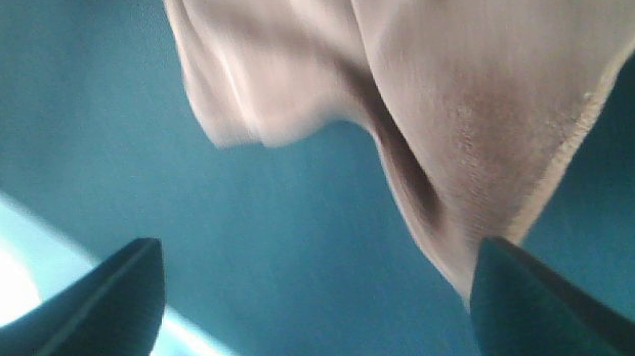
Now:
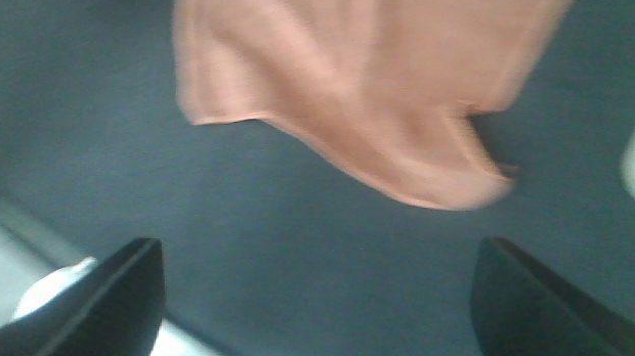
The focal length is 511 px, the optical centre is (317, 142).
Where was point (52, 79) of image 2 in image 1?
[47, 86]
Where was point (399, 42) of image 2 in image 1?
[467, 18]
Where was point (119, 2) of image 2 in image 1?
out of view
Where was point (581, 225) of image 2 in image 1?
out of view
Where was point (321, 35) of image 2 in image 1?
[352, 14]
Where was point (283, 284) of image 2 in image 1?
[331, 335]
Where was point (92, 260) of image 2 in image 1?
hidden
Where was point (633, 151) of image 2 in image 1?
out of view
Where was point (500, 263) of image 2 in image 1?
on the gripper
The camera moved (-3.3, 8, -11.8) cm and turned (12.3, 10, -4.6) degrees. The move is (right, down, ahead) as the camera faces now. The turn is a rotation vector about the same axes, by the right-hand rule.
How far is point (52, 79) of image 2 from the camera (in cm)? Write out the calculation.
Same point in image 1: (47, 86)
Lens distortion: small
Corrected for the turn = (47, 86) rotated by (-12.3, -10, 4.6) degrees = (-77, 168)
Disparity in x = -77 - 52 = -129 px
Pixels from centre = -77 - 317 = -394 px
Depth = (focal length * move right - pixels from centre * move ahead) / disparity = (511 * (-3.3) - (-394) * (-11.8)) / (-129) = (-1686.3 - 4649.2) / (-129) = -6335.5 / (-129) = 49.1 cm
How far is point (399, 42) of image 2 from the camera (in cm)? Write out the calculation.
Same point in image 1: (467, 18)
Lens distortion: small
Corrected for the turn = (467, 18) rotated by (-12.3, -10, 4.6) degrees = (376, 141)
Disparity in y = 141 - 42 = 99 px
Pixels from centre = 141 - 142 = -1 px
Depth = (focal length * move down - pixels from centre * move ahead) / disparity = (511 * 8 - (-1) * (-11.8)) / 99 = (4088 - 11.8) / 99 = 4076.2 / 99 = 41.2 cm
